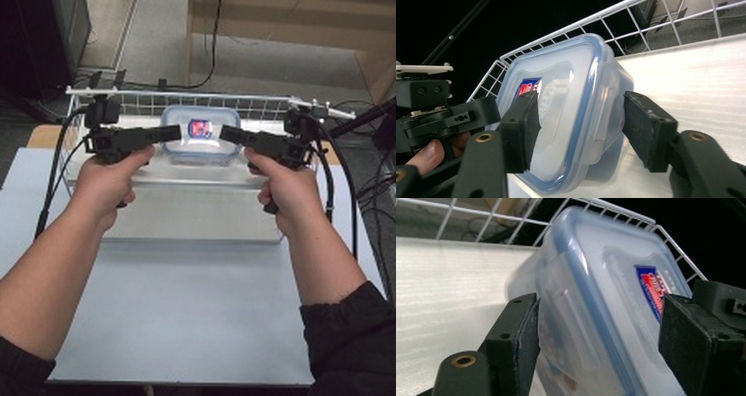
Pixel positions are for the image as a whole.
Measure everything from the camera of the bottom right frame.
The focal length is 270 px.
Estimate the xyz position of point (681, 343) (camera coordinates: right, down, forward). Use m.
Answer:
(0.038, 0.016, 0.091)

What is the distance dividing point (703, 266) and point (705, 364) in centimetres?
77.6

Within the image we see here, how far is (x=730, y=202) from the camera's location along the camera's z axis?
0.717 m

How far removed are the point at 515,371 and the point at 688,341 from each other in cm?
5.6

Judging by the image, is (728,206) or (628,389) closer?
(628,389)

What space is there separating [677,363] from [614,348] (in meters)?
0.033

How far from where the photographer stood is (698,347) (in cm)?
8.0

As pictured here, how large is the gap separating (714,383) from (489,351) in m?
0.065

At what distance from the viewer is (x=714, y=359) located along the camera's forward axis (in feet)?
0.240

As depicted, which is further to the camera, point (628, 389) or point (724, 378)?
point (628, 389)

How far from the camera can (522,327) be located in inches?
3.26

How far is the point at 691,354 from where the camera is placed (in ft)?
0.276

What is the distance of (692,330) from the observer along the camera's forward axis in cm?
8.4

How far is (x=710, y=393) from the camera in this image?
2.97 inches

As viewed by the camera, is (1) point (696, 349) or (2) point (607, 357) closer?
(1) point (696, 349)

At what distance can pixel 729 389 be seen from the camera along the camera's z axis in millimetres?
73

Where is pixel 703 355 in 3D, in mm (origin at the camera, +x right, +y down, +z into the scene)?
(38, 17, 76)
